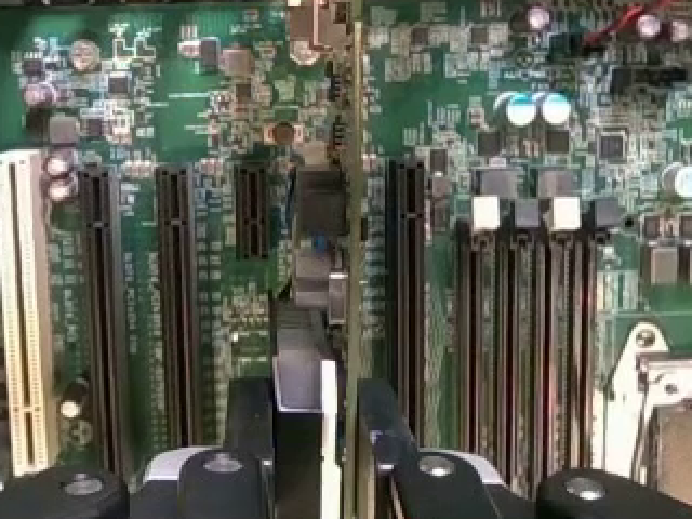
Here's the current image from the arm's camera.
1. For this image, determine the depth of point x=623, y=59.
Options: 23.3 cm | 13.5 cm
23.3 cm
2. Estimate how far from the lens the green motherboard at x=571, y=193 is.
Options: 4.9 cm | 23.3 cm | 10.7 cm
23.3 cm
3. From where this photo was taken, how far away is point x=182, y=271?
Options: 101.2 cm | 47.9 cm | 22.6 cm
22.6 cm
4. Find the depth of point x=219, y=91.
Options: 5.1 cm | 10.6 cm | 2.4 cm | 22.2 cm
22.2 cm
